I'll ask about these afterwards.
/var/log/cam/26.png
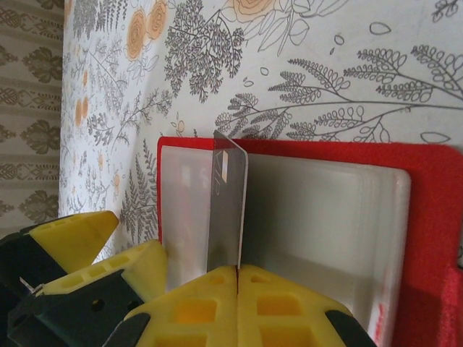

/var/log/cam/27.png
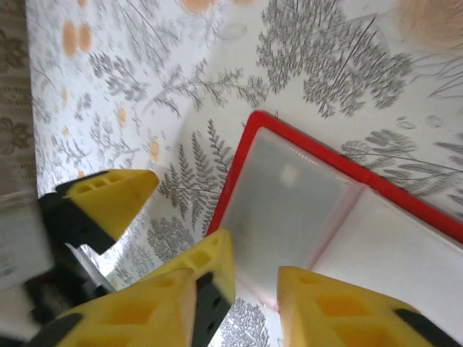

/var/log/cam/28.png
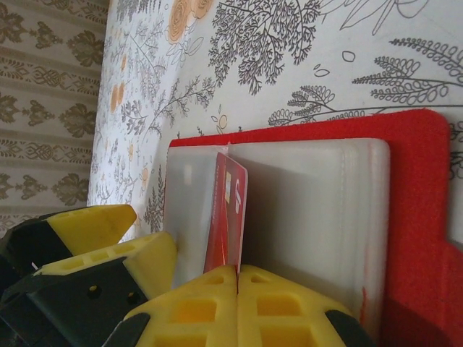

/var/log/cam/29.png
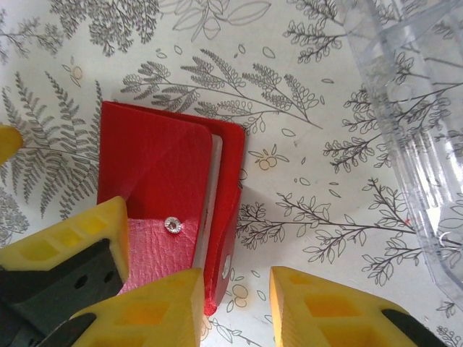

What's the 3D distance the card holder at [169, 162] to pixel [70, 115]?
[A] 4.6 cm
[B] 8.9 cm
B
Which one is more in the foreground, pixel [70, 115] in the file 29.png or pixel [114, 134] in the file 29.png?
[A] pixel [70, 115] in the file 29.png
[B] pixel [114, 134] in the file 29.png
B
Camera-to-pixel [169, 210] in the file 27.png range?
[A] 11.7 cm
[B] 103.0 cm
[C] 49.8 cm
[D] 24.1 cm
D
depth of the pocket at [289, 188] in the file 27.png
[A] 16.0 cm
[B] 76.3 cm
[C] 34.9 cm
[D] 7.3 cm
A
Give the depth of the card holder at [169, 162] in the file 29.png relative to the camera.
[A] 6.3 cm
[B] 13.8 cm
B
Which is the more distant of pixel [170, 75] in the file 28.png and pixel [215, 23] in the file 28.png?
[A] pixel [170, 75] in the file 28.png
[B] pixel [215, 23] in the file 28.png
A
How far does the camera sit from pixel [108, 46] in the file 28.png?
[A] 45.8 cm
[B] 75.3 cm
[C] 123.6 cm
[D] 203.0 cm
A
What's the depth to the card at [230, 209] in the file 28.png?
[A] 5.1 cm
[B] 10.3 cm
B
